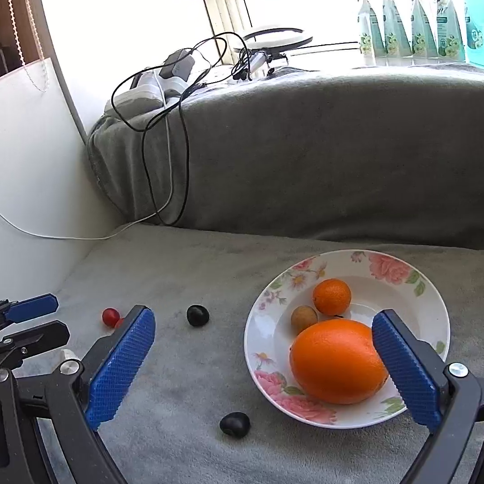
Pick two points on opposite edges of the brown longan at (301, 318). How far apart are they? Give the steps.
True span ~ 2.6 cm
Edges: (291, 325), (315, 310)
Apparent span = sqrt((315 - 291)**2 + (325 - 310)**2) = 28 px
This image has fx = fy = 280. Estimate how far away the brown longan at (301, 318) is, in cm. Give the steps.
Distance from the camera = focal length * true span / apparent span = 280 * 2.6 / 28 = 26.0 cm
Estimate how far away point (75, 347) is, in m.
0.292
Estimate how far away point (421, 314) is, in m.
0.212
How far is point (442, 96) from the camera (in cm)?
20.7
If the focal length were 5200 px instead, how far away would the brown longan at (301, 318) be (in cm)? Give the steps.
Distance from the camera = focal length * true span / apparent span = 5200 * 2.6 / 28 = 482.9 cm
